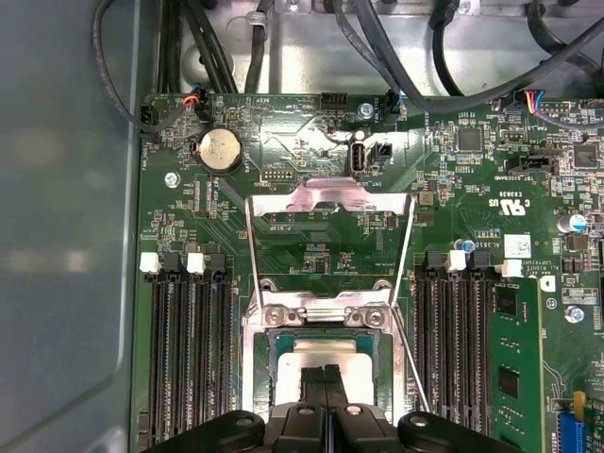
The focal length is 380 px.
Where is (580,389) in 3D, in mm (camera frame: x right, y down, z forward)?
(133, 75, 176)

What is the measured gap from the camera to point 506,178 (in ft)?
0.602

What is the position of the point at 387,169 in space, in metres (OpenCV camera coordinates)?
(0.043, -0.030, 0.184)

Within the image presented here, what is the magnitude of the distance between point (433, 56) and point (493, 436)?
189mm

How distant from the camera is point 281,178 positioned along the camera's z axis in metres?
0.183

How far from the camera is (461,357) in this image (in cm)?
17.3

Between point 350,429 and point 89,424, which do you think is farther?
point 89,424

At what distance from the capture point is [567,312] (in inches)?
7.02

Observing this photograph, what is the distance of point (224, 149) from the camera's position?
0.177 m

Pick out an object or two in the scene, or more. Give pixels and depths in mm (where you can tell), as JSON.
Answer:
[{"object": "cpu cover", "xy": [326, 197]}, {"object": "green motherboard", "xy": [311, 256], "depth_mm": 180}]

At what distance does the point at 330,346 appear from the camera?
0.170 m

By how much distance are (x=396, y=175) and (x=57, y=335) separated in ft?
0.509

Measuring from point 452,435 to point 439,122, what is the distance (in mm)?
143

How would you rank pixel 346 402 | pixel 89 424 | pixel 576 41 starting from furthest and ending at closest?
pixel 576 41 > pixel 89 424 > pixel 346 402

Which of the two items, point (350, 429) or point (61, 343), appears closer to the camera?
point (350, 429)

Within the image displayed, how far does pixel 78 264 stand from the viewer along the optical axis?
13.7cm

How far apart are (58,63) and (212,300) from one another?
4.35 inches

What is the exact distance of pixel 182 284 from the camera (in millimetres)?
174
